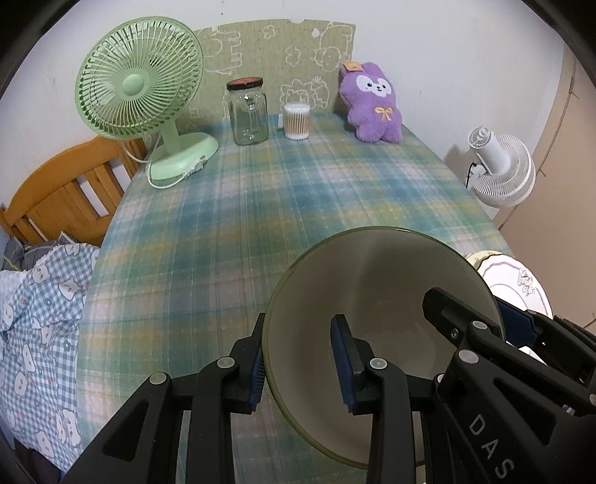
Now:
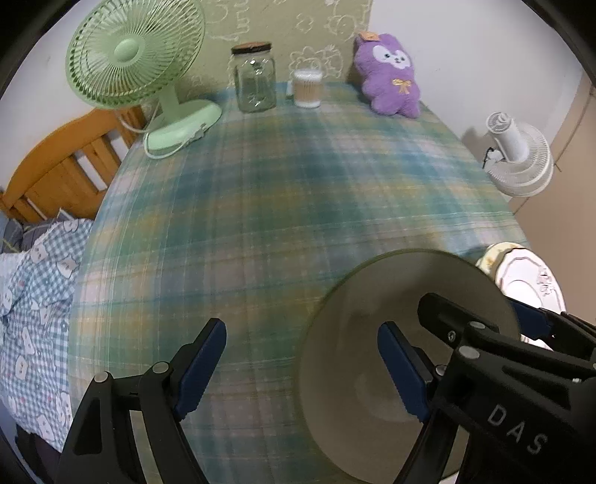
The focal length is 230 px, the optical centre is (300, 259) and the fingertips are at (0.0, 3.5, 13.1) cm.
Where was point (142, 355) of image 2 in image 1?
[153, 367]
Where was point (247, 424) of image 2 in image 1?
[251, 426]
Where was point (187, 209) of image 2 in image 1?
[191, 236]
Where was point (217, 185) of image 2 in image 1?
[218, 214]
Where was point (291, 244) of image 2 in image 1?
[285, 266]
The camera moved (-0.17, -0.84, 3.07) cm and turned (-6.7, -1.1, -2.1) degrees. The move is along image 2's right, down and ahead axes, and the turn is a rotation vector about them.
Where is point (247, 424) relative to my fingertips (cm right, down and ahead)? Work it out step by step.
Same point in image 1: (251, 426)
Lens distortion: large, but it mostly cancels out here
Without the rotation = (251, 426) rotated by (6.7, 1.1, 2.1) degrees = (254, 386)
Shift in y = 386 - 424 = -38 px
Pixels from centre = 386 - 259 = 127 px
Depth = (focal length × move down - pixels from centre × move ahead) / shift = (230 × (-0.84) - 127 × 3.07) / (-38) = (-193.2 - 389.89) / (-38) = -583.09 / (-38) = 15.3 cm
Right of the camera ≈ -4.5 cm
Down from the camera ≈ 13.9 cm
Offset = (right, down, depth) - fingertips = (-4.5, 13.9, 15.3) - (0.0, 3.5, 13.1) = (-4.5, 10.4, 2.2) cm
If I closed now, would that point be between the fingertips? no
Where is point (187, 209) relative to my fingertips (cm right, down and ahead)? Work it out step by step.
Same point in image 1: (191, 236)
Lens distortion: too large to triangulate
Depth by eye ≈ 25.6 cm
Right of the camera ≈ -14.1 cm
Down from the camera ≈ -6.2 cm
Offset = (right, down, depth) - fingertips = (-14.1, -6.2, 25.6) - (0.0, 3.5, 13.1) = (-14.1, -9.7, 12.5) cm
If I closed now, would that point be between the fingertips? no
